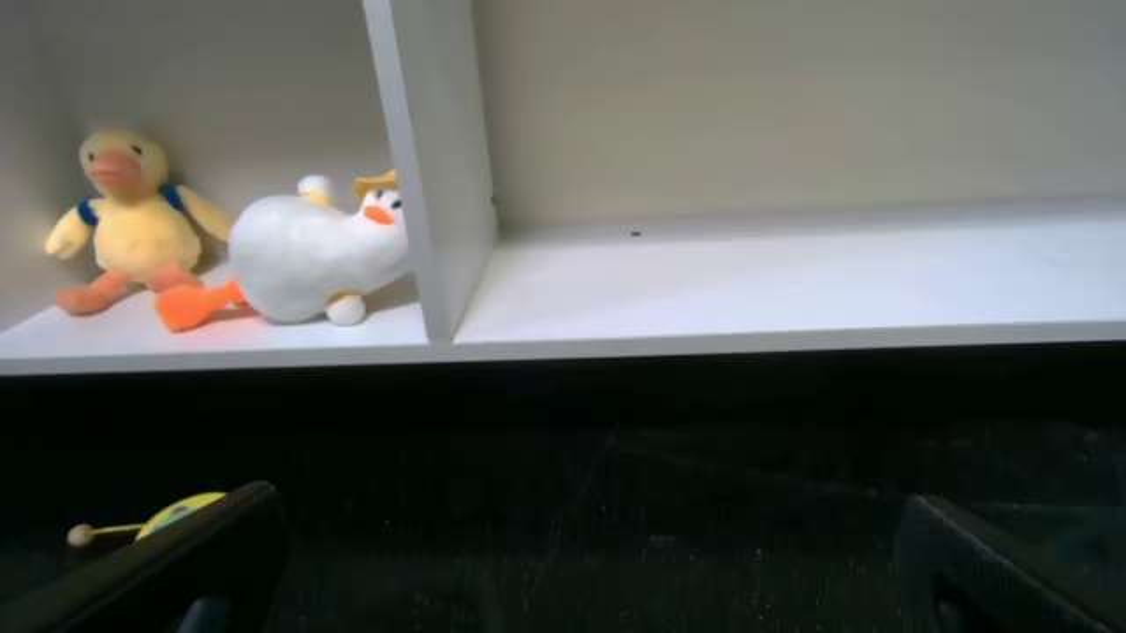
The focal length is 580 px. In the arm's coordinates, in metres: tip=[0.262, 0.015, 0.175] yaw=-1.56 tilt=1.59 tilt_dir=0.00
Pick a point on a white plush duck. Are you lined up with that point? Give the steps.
White plush duck: pixel (319, 255)
Going straight down, the gripper lands: below the picture
Offset right in the picture ≈ -0.145 m
Offset up in the picture ≈ 0.235 m
Picture right, in the arm's axes = (cos(yaw), sin(yaw)) = (cos(-1.56), sin(-1.56)) = (0.011, -1.000)
Picture up, in the arm's axes = (-sin(yaw), cos(yaw)) = (1.000, 0.011)
Move = offset right * picture right + offset up * picture up = -0.145 * (0.011, -1.000) + 0.235 * (1.000, 0.011) = (0.233, 0.148) m
Target = tip + move = (0.262, 0.015) + (0.233, 0.148) = (0.495, 0.163) m
Length of the move = sqrt(0.233^2 + 0.148^2) = 0.276 m
Lined up (within 0.02 m)? 0.276 >= 0.02, so no
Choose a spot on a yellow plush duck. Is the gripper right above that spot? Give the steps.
Yellow plush duck: pixel (146, 240)
Going straight down, the gripper lands: below the picture
Offset right in the picture ≈ -0.305 m
Offset up in the picture ≈ 0.312 m
Picture right, in the arm's axes = (cos(yaw), sin(yaw)) = (cos(-1.56), sin(-1.56)) = (0.011, -1.000)
Picture up, in the arm's axes = (-sin(yaw), cos(yaw)) = (1.000, 0.011)
Move = offset right * picture right + offset up * picture up = -0.305 * (0.011, -1.000) + 0.312 * (1.000, 0.011) = (0.309, 0.308) m
Target = tip + move = (0.262, 0.015) + (0.309, 0.308) = (0.571, 0.323) m
Length of the move = sqrt(0.309^2 + 0.308^2) = 0.436 m
Lined up (within 0.02 m)? 0.436 >= 0.02, so no
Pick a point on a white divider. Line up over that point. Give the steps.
White divider: pixel (419, 29)
Going straight down, the gripper lands: below the picture
Offset right in the picture ≈ -0.066 m
Offset up in the picture ≈ 0.245 m
Picture right, in the arm's axes = (cos(yaw), sin(yaw)) = (cos(-1.56), sin(-1.56)) = (0.011, -1.000)
Picture up, in the arm's axes = (-sin(yaw), cos(yaw)) = (1.000, 0.011)
Move = offset right * picture right + offset up * picture up = -0.066 * (0.011, -1.000) + 0.245 * (1.000, 0.011) = (0.244, 0.069) m
Target = tip + move = (0.262, 0.015) + (0.244, 0.069) = (0.506, 0.084) m
Length of the move = sqrt(0.244^2 + 0.069^2) = 0.254 m
Lined up before moving (within 0.02 m)? 0.254 >= 0.02, so no
